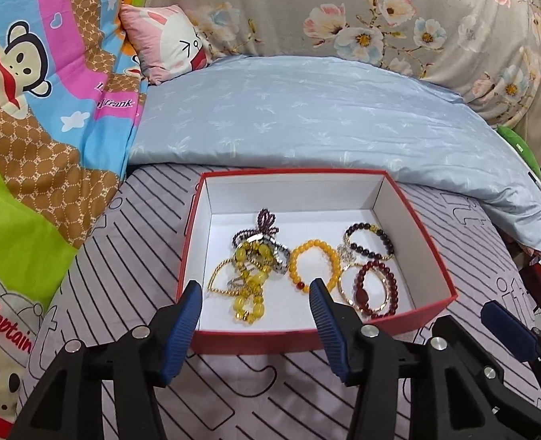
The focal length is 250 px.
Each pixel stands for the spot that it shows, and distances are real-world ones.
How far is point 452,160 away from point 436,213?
0.18 metres

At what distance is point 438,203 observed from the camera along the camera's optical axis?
1.116 ft

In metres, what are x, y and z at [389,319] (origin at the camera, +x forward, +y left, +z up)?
(0.149, -0.085, -0.070)

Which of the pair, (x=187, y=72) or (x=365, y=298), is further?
(x=187, y=72)

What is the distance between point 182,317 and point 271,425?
5.74 inches

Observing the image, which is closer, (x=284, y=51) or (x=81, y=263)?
(x=81, y=263)

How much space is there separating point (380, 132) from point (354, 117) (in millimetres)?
76

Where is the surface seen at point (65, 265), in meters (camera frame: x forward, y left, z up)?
(0.245, 0.278, -0.064)

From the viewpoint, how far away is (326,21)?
0.74 metres

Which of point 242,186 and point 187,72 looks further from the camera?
point 187,72

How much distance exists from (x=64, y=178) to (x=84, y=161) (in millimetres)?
59

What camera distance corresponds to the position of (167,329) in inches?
2.90

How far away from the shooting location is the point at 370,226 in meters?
0.29

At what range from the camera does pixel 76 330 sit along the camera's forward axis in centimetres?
17.7

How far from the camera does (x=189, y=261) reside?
0.20 meters

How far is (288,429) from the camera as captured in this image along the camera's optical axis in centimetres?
14.2

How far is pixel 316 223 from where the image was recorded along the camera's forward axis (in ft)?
0.99

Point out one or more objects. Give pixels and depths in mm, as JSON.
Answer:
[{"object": "beads", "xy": [312, 265], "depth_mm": 257}, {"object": "red box", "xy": [290, 342], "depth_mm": 164}]
